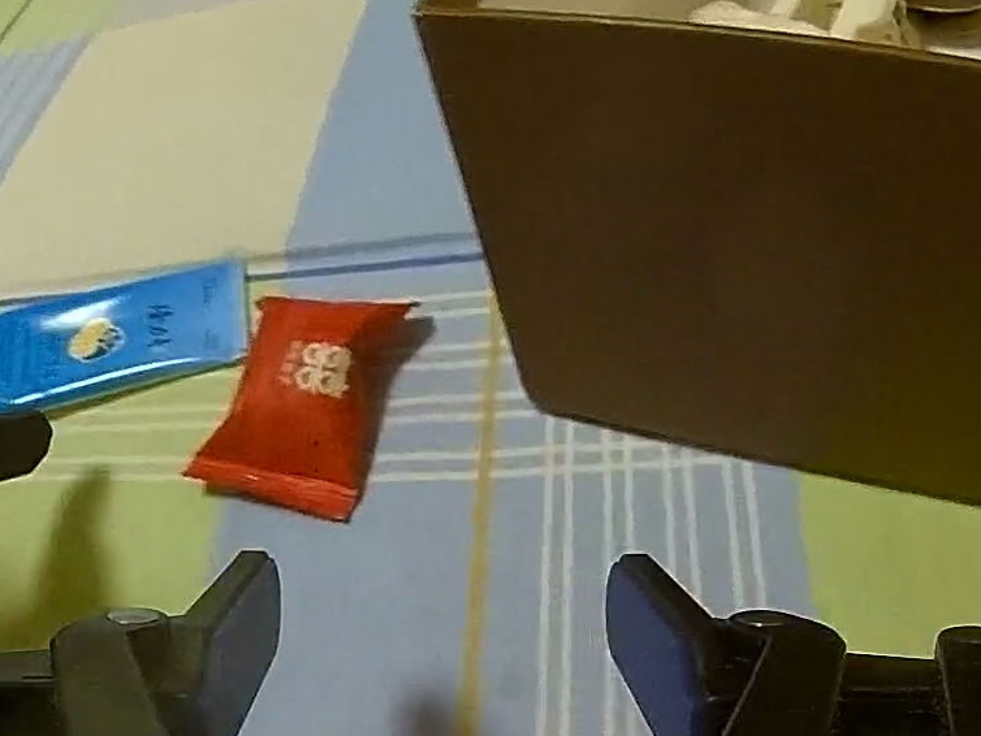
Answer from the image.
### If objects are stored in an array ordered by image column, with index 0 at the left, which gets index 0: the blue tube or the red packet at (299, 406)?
the blue tube

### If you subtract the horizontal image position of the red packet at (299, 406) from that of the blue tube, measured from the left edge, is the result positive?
no

